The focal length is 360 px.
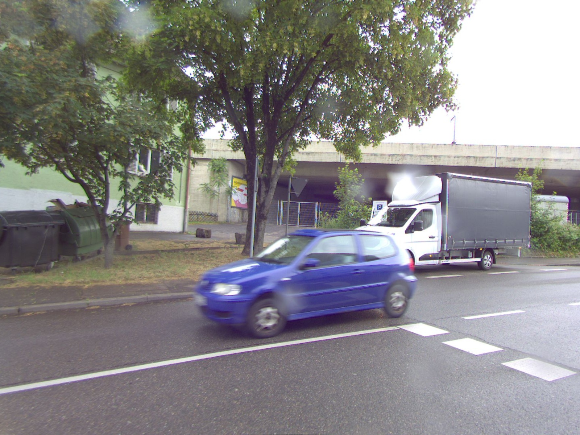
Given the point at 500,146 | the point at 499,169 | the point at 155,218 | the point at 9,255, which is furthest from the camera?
the point at 499,169

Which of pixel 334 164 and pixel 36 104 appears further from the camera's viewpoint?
pixel 334 164

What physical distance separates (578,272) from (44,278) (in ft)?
50.2

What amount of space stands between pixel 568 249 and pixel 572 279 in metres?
10.4

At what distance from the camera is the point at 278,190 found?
41024 mm

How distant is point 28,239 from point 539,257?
766 inches

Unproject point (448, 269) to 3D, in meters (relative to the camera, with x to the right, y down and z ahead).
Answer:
(5.33, 1.67, 11.89)

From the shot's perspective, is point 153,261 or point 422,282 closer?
point 422,282

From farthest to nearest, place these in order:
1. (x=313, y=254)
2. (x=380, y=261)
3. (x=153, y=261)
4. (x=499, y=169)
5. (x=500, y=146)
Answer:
(x=499, y=169) > (x=500, y=146) > (x=153, y=261) > (x=380, y=261) > (x=313, y=254)

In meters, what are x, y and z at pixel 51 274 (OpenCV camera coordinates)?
(-5.40, 1.25, 8.15)

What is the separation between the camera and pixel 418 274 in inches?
244

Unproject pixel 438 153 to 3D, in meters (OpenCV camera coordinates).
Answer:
(12.36, -5.10, 29.50)

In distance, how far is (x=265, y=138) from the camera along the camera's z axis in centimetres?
1149

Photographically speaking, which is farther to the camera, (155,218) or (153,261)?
(155,218)

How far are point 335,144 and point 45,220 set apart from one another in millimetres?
10991

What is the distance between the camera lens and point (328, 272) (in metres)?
5.29

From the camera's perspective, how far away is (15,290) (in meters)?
7.02

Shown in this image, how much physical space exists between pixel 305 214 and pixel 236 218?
1514cm

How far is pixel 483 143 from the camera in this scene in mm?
29014

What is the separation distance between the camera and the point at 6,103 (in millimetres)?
6524

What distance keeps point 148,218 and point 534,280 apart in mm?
16249

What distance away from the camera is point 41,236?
28.3ft

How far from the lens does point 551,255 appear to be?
1731 centimetres
